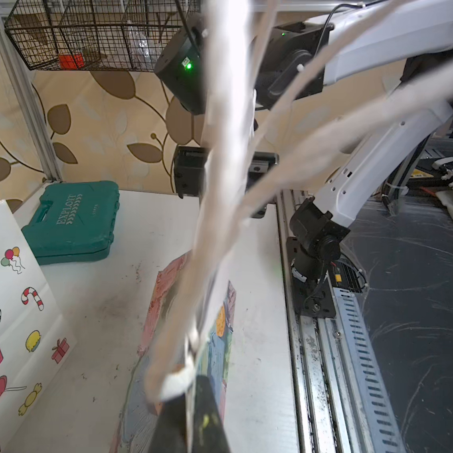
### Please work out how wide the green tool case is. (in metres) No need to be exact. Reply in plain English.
Edge to edge, the green tool case spans 0.19 metres.

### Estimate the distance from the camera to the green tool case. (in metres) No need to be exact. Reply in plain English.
The green tool case sits 0.58 metres from the camera.

